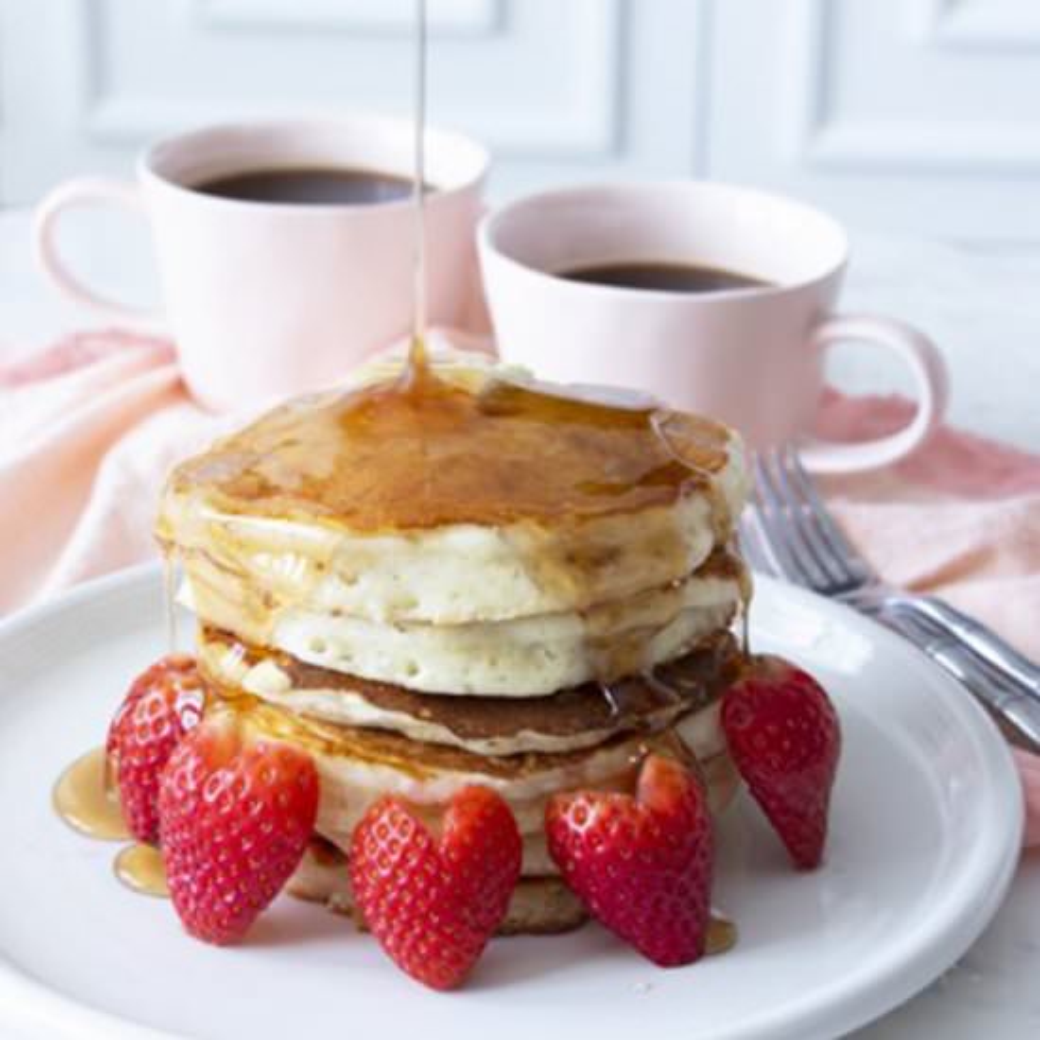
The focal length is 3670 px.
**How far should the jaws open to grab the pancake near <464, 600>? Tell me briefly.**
About 4.1 inches across.

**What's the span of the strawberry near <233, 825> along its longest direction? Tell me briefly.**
1.6 inches, roughly.

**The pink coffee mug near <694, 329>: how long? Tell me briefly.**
I'd say 4.9 inches.

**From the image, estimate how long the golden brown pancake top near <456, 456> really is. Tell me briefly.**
4.1 inches, roughly.

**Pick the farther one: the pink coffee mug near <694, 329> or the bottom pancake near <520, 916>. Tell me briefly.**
The farther one is the pink coffee mug.

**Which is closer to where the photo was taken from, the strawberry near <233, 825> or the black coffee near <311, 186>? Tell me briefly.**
Looks like the strawberry.

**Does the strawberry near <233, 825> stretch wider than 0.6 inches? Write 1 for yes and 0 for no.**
1

